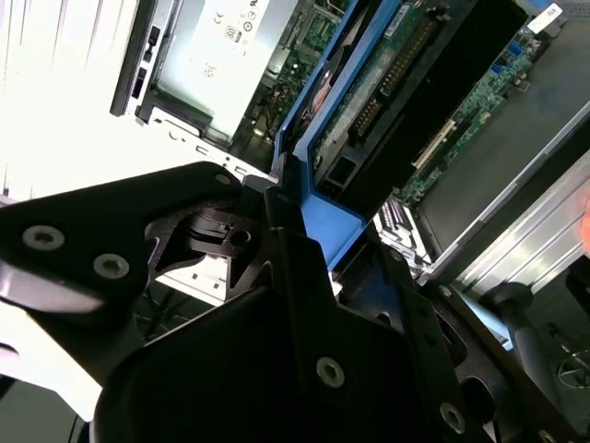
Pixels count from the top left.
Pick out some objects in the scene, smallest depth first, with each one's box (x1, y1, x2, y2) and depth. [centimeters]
green circuit board: [314, 2, 426, 165], 13.3 cm
green circuit board: [393, 28, 540, 206], 41.2 cm

